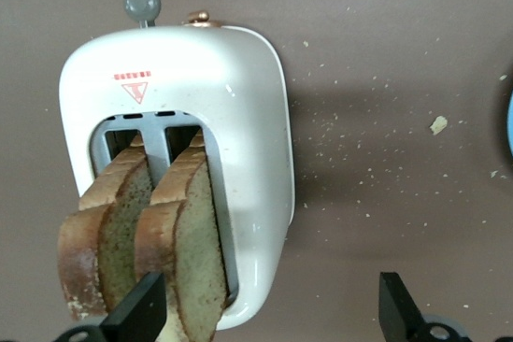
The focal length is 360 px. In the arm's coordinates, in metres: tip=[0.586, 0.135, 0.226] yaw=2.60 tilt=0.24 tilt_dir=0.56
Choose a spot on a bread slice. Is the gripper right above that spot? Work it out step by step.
Bread slice: pixel (178, 244)
Going straight down, the gripper lands at: (310, 136)
Gap right in the picture ≈ -0.052 m
Gap up in the picture ≈ 0.006 m (measured parallel to the ground, though from here the point appears below the landing spot)
Picture right, in the arm's axes = (cos(yaw), sin(yaw)) = (cos(2.60), sin(2.60)) = (-0.857, 0.516)
Picture up, in the arm's axes = (-sin(yaw), cos(yaw)) = (-0.516, -0.857)
Move = gap right × picture right + gap up × picture up = -0.052 × (-0.857, 0.516) + 0.006 × (-0.516, -0.857) = (0.041, -0.032) m
Goal = tip + move = (0.586, 0.135) + (0.041, -0.032) = (0.627, 0.103) m
Length of the move = √(0.041² + (-0.032)²) = 0.052 m
Lined up (within 0.02 m)? 0.052 ≥ 0.02, so no
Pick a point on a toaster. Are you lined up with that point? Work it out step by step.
Toaster: pixel (165, 82)
Going straight down, the gripper lands at: (310, 136)
Gap right in the picture ≈ -0.075 m
Gap up in the picture ≈ 0.081 m
Picture right, in the arm's axes = (cos(yaw), sin(yaw)) = (cos(2.60), sin(2.60)) = (-0.857, 0.516)
Picture up, in the arm's axes = (-sin(yaw), cos(yaw)) = (-0.516, -0.857)
Move = gap right × picture right + gap up × picture up = -0.075 × (-0.857, 0.516) + 0.081 × (-0.516, -0.857) = (0.022, -0.108) m
Goal = tip + move = (0.586, 0.135) + (0.022, -0.108) = (0.608, 0.027) m
Length of the move = √(0.022² + (-0.108)²) = 0.110 m
Lined up (within 0.02 m)? 0.110 ≥ 0.02, so no
